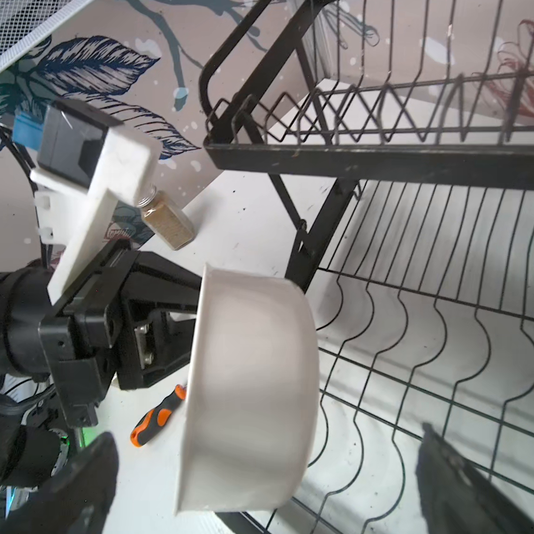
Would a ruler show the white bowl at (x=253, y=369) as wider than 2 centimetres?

Yes.

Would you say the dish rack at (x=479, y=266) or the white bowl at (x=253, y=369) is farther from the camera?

The dish rack.

